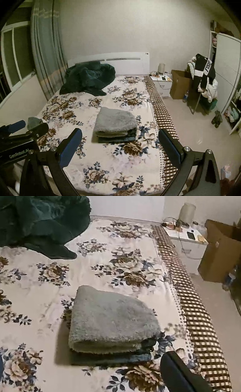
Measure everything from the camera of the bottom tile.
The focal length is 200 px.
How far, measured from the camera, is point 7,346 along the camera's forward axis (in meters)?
0.721

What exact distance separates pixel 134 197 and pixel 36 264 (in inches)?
49.53

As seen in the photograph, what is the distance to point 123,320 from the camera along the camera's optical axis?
28.88 inches

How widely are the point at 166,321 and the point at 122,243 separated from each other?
0.791 meters

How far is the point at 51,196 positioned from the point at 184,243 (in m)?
1.336

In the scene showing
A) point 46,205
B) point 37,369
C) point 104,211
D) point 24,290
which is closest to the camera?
point 37,369

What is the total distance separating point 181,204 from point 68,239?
138.5 cm

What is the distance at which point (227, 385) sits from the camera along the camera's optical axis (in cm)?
75.8

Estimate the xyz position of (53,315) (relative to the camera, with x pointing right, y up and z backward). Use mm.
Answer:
(-310, -100, -890)

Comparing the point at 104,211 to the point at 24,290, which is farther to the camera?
the point at 104,211

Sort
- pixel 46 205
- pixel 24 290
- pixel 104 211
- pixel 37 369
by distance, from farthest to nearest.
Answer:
pixel 104 211
pixel 46 205
pixel 24 290
pixel 37 369

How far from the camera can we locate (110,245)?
1472mm

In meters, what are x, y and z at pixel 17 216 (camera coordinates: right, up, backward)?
(-0.706, 0.558, -1.204)

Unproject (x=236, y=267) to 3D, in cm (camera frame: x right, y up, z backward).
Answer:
(138.3, 29.6, -204.5)

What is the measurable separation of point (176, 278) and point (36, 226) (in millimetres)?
1010

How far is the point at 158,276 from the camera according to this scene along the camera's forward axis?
126.0 cm

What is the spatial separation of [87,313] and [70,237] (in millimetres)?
886

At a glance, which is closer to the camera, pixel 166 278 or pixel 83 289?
pixel 83 289

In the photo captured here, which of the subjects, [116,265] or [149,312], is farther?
[116,265]

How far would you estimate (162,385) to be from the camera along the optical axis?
733 millimetres

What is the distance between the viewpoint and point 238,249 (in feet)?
6.226

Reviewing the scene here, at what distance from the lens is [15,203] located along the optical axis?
1217 millimetres

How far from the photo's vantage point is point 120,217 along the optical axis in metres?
1.973
